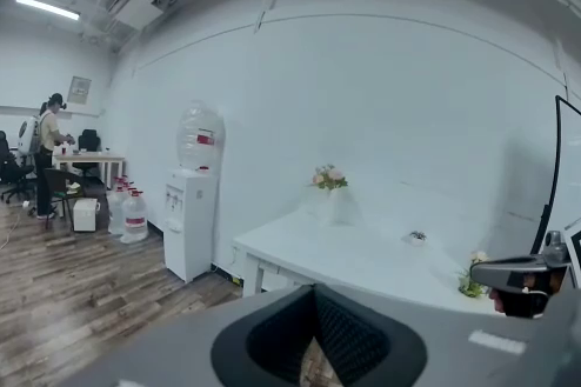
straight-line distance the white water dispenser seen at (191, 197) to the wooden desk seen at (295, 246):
92.5cm
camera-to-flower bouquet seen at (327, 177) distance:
87.3cm
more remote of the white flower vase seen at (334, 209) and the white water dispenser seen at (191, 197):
the white water dispenser
